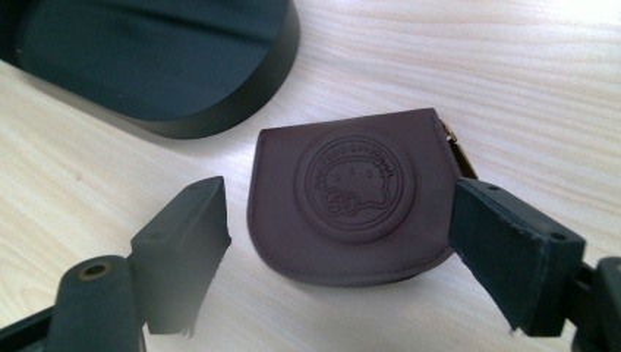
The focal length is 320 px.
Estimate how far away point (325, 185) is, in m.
0.162
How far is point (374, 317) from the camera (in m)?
0.163
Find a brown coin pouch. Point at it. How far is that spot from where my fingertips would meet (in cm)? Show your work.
Where the fingertips would meet: at (335, 194), depth ≈ 11.2 cm
Brown coin pouch: at (355, 178), depth ≈ 16.0 cm
Ahead = object depth - fingertip depth = 16.0 - 11.2 = 4.8 cm
Right of the fingertips ≈ 1.4 cm
Down from the fingertips ≈ -0.5 cm
Total distance = √(ahead² + right² + down²) = √(4.8² + 1.4² + (-0.5)²) = 5.0 cm
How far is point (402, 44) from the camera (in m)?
0.208
